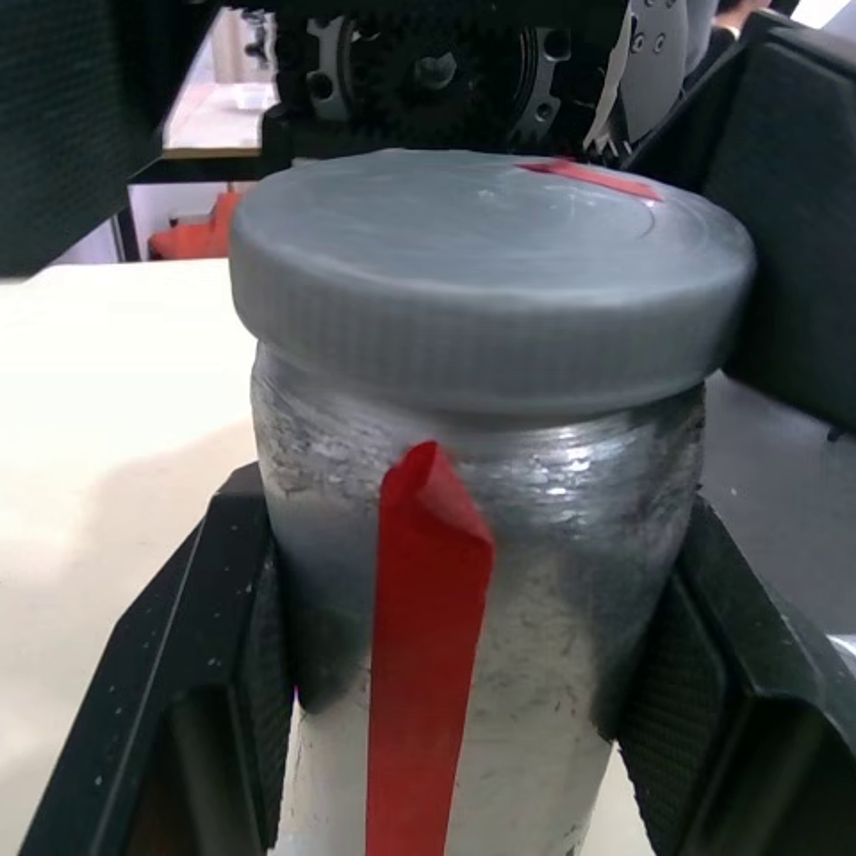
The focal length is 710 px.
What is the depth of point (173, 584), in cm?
6.7
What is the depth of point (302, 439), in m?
0.062
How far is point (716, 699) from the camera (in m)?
0.060
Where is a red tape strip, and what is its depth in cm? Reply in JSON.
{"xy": [405, 633], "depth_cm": 6.3}
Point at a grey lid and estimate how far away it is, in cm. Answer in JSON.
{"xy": [398, 280], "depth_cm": 5.3}
